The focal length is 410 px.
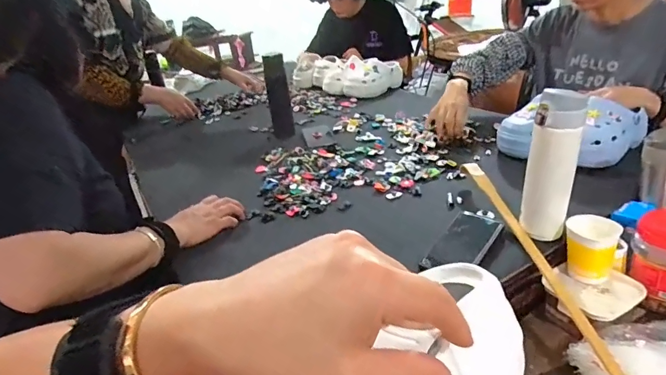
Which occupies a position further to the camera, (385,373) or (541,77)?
(541,77)

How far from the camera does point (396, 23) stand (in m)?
1.930

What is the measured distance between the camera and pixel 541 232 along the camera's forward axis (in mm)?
615

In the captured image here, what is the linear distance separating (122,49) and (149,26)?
25.7 centimetres

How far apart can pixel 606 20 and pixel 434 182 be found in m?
0.664

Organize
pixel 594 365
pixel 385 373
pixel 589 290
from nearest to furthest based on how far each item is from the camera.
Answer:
pixel 385 373 → pixel 594 365 → pixel 589 290

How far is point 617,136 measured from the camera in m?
0.807

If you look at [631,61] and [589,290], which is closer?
[589,290]

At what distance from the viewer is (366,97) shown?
150.3cm

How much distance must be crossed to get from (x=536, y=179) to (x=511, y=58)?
2.333 feet

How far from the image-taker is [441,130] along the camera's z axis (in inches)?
38.70

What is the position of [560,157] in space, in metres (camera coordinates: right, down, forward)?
(0.318, -0.042, 0.568)

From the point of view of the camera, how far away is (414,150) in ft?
3.240

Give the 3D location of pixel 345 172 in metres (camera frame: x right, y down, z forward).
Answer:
(0.028, -0.035, 0.923)

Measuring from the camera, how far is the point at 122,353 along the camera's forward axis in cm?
17.7

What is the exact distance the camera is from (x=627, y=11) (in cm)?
99.3

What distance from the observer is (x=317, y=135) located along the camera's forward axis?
1.163 m

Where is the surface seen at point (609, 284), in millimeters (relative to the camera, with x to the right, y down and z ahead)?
(402, 140, 590)

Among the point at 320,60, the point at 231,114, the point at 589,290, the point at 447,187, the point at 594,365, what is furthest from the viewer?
the point at 320,60

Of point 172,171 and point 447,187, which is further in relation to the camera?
point 172,171

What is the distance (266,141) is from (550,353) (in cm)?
87.8

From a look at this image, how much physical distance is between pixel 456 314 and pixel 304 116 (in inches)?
46.85

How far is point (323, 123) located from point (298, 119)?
3.77 inches
